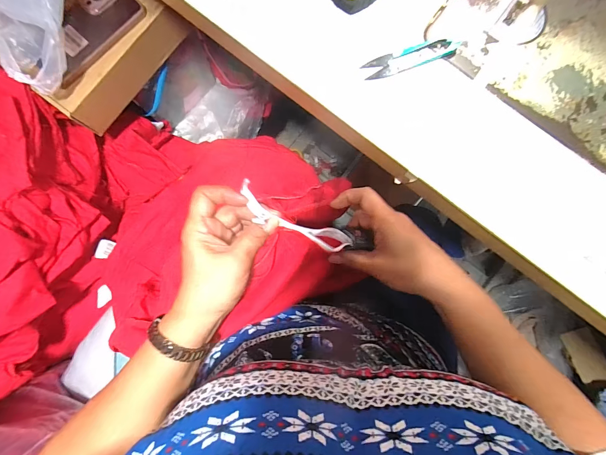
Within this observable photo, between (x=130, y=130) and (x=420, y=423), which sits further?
(x=130, y=130)

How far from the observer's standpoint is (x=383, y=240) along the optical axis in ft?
0.995

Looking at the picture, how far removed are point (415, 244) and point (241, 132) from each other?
1.648 feet

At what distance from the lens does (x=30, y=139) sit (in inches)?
15.95

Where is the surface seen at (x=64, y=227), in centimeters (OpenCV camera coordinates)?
(-33.7, 0.0, 43.6)

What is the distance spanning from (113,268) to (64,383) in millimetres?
223

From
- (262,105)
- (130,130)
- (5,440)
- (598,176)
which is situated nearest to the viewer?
(598,176)

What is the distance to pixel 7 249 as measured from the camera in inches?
14.60

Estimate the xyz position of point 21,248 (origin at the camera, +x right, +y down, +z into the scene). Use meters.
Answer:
(-0.344, 0.026, 0.379)

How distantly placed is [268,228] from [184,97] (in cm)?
49.8

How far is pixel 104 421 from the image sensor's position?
25.9cm

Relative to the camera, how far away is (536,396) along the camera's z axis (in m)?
0.266

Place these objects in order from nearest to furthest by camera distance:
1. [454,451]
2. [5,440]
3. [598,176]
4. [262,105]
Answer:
[454,451] < [598,176] < [5,440] < [262,105]

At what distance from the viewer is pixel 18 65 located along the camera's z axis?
39.3cm

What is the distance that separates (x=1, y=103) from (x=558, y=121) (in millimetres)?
657

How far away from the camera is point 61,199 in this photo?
0.425m

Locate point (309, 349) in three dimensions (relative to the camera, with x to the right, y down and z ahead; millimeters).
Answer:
(7, 129, 327)

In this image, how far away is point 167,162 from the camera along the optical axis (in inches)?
23.24

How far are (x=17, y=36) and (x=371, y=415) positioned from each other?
58.4cm

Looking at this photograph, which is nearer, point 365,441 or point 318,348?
point 365,441

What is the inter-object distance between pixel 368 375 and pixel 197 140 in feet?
1.994

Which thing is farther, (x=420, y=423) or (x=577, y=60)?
(x=577, y=60)

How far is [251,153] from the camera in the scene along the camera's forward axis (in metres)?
0.499
